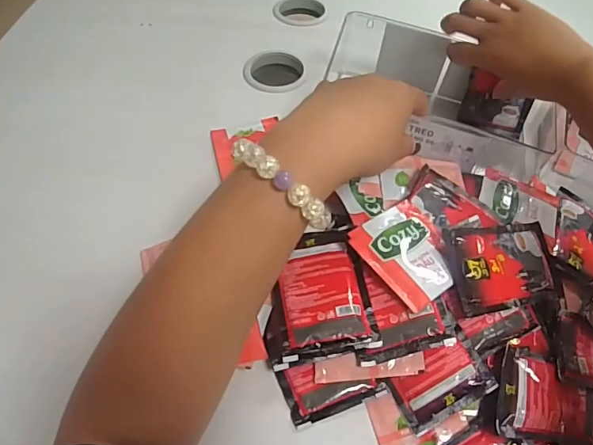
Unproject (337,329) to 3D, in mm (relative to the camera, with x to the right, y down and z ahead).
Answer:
(27, 71, 319)

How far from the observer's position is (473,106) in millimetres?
450

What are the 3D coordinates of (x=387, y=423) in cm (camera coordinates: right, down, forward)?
(6.2, 13.8, 31.2)

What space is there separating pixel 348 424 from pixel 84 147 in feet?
1.16

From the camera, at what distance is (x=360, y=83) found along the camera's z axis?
0.29 metres

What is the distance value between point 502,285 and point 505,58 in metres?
0.18

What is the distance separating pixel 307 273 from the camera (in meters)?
0.35

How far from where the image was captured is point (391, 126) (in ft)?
0.96

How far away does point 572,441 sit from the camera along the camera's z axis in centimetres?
29.0

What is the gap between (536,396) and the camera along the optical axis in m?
0.30

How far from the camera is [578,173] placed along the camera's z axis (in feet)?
1.41

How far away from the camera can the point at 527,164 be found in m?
0.43

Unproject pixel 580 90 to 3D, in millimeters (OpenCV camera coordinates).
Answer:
(202, -104, 301)

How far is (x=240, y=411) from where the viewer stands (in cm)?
31.4

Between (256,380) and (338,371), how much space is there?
5.7 centimetres
